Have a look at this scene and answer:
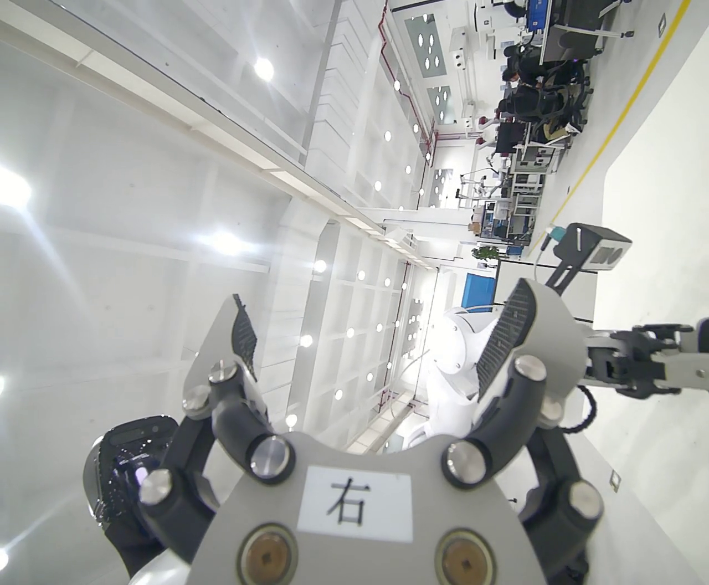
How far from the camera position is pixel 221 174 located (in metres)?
3.152

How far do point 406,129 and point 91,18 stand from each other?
5307 mm

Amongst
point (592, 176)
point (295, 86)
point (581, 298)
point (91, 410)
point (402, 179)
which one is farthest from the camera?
point (402, 179)

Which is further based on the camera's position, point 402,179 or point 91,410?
point 402,179

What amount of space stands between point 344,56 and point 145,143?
10.681 ft

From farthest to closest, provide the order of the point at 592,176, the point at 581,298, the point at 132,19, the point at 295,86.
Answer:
the point at 295,86 > the point at 592,176 > the point at 132,19 > the point at 581,298

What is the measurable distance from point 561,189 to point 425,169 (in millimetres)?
3286

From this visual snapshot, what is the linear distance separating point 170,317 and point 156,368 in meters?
0.627

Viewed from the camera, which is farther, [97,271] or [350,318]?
[350,318]

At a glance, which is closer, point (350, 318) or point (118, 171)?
point (118, 171)

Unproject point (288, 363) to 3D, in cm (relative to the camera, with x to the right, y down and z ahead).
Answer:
(-110.0, 145.9, 446.1)

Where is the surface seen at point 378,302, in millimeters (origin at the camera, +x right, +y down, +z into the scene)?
(613, 604, 6473)

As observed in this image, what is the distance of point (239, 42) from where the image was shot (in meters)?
2.985

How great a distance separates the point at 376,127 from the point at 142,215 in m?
4.310

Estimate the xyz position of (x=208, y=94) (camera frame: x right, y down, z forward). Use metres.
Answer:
(-1.621, -2.050, 2.842)

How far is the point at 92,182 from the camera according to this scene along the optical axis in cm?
223.6

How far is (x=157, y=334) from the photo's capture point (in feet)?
9.570

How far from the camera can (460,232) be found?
17.347ft

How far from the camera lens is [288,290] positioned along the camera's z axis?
4184mm

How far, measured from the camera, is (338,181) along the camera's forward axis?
4496 millimetres

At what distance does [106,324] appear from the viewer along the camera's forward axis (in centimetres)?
250.7

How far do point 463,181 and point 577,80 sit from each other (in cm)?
263.5

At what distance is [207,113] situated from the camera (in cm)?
243.7
